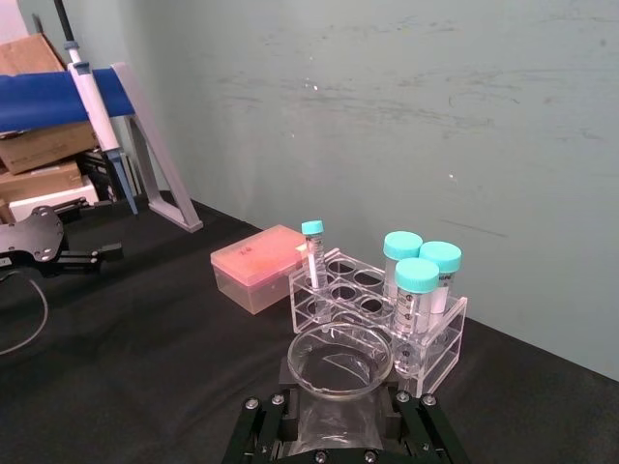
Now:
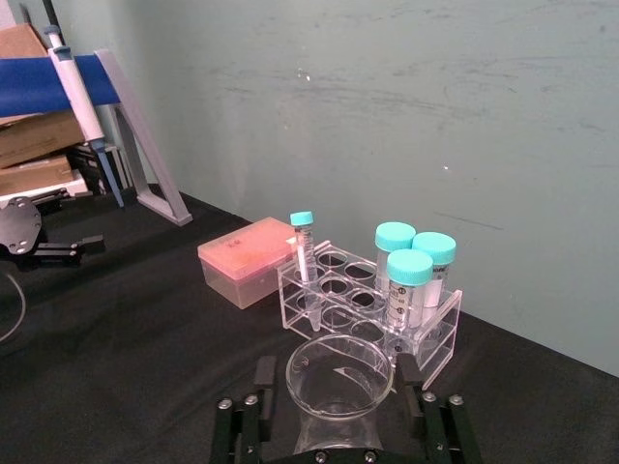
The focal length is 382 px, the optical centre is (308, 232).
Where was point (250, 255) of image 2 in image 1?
[262, 262]
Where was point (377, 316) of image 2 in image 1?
[385, 322]
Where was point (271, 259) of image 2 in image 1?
[282, 266]
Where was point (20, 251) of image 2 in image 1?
[45, 259]
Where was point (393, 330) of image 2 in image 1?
[401, 335]
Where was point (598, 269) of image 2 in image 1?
[601, 275]
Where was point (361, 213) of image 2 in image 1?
[367, 219]
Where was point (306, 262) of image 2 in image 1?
[316, 269]
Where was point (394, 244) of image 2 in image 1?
[401, 252]
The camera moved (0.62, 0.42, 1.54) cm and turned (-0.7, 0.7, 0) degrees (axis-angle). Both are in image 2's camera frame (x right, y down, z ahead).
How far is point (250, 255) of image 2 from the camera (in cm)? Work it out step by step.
Same point in image 1: (262, 262)
Lens distortion: small
Corrected for the turn = (262, 262) rotated by (0.7, -0.7, 0) degrees = (257, 257)
Disparity in x = 257 - 250 = 7 px, too small to triangulate
Depth by eye ≈ 44.2 cm
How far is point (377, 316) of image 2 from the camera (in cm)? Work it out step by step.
Same point in image 1: (385, 322)
Lens distortion: small
Corrected for the turn = (385, 322) rotated by (0.7, -0.7, 0) degrees = (380, 317)
Disparity in x = 380 - 377 = 3 px, too small to triangulate
Depth by eye ≈ 33.2 cm
